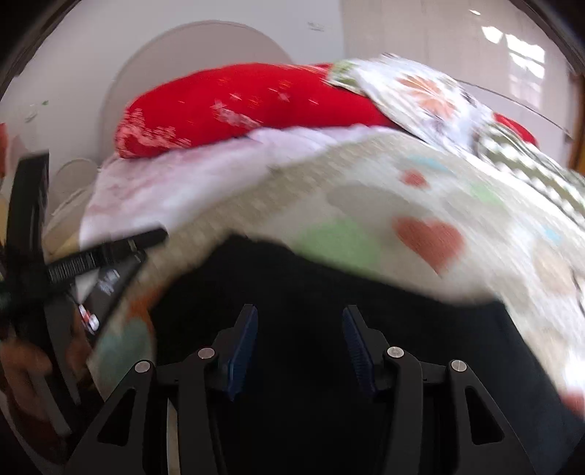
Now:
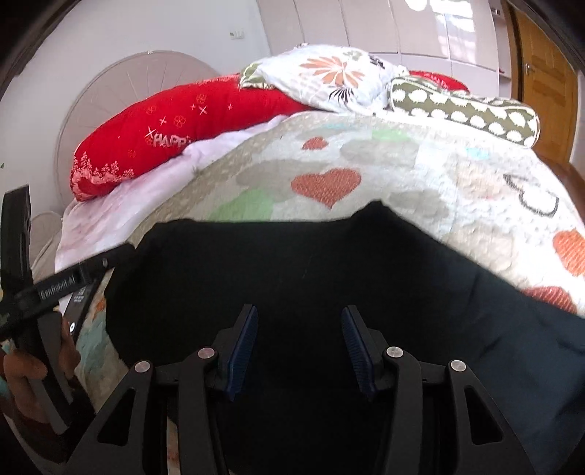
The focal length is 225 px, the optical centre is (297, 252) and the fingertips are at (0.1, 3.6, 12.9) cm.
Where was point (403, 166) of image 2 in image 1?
[500, 240]
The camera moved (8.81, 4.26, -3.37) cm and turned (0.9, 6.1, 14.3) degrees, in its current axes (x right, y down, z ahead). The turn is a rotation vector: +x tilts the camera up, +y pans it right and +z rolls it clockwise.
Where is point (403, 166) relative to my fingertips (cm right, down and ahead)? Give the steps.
In image 1: (500, 240)
Lens distortion: too large to triangulate
Depth by eye ≈ 27.4 cm
Right of the camera ≈ 14.9 cm
Down from the camera ≈ -12.1 cm
Offset = (right, down, depth) − fingertips = (14.9, -12.1, 27.4) − (0.1, 3.6, 12.9) = (14.8, -15.7, 14.5) cm
Between the fingers? no
